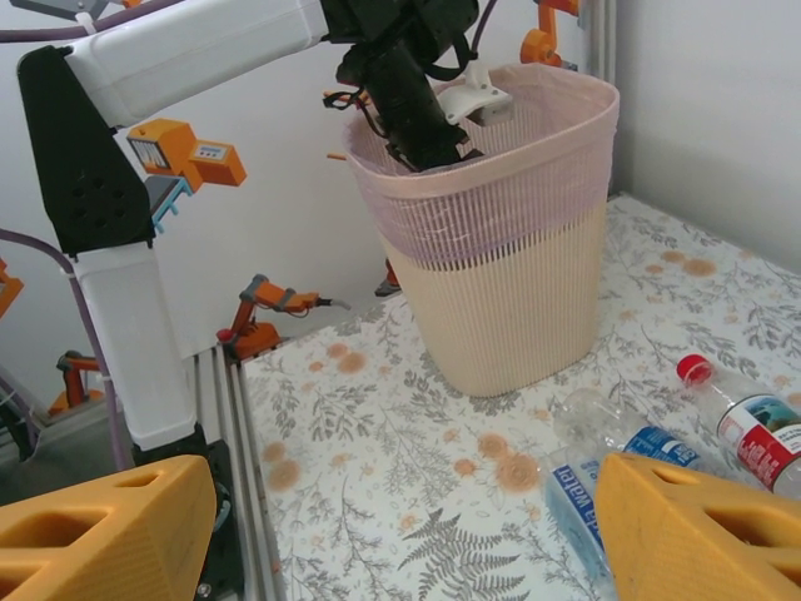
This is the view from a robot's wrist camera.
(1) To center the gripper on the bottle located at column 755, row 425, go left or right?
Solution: right
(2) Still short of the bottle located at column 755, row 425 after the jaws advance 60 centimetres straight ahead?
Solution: Nope
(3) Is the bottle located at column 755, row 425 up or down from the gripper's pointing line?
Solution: Down
